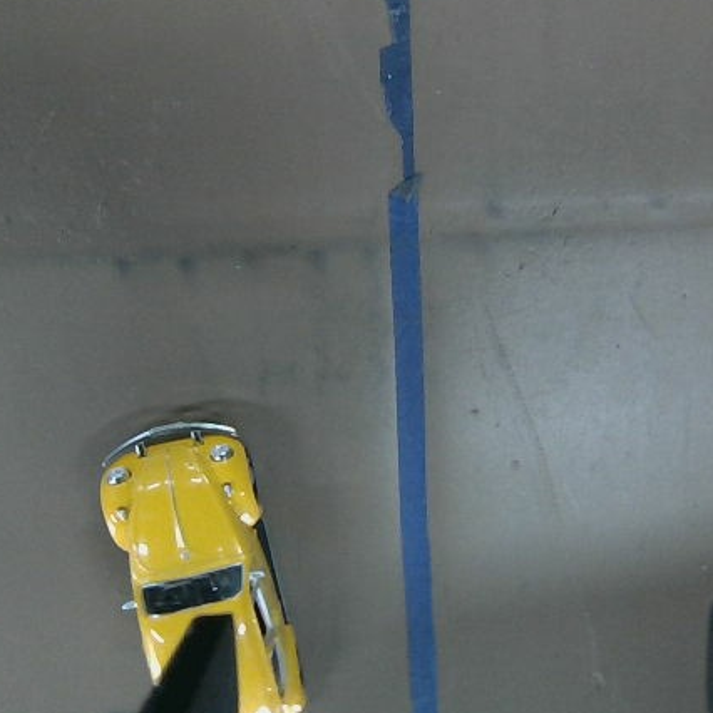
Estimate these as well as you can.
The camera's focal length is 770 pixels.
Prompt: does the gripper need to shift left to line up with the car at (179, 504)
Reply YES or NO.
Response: YES

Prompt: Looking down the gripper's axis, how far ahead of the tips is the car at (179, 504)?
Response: 3.4 inches along the approach axis.

